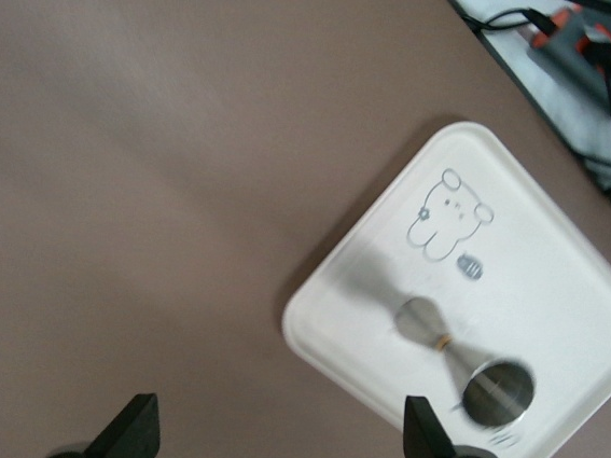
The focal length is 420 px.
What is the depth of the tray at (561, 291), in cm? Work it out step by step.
True size ~ 23.0 cm
Opposite edges: (386, 420), (566, 218)
Apparent size = sqrt((566 - 386)**2 + (420 - 218)**2) = 271 px
Depth = focal length * true size / apparent size = 420 * 23.0 / 271 = 35.6 cm
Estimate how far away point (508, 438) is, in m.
0.402
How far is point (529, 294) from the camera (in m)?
0.362
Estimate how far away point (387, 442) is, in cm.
38.0
